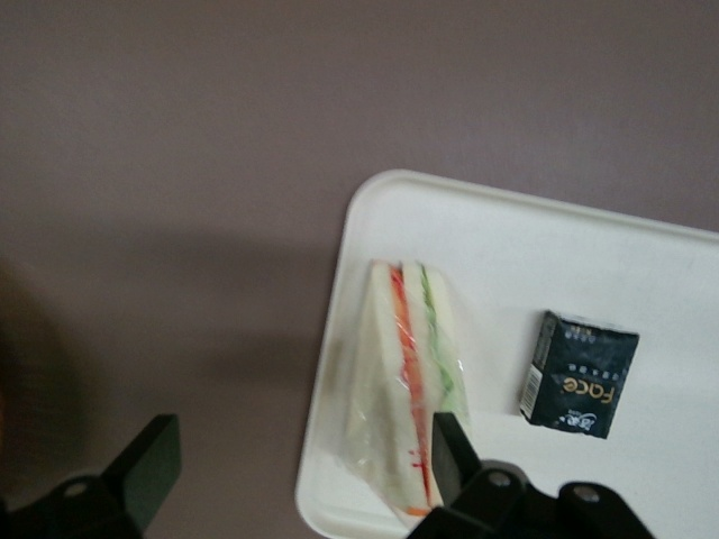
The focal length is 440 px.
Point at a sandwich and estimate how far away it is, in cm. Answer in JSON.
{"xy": [403, 387], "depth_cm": 23.6}
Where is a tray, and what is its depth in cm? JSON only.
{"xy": [584, 268], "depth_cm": 29.1}
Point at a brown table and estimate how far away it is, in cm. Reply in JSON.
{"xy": [170, 167], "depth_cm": 29.2}
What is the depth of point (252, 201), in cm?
29.4
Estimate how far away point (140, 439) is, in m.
0.12
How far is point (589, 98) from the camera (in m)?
0.28
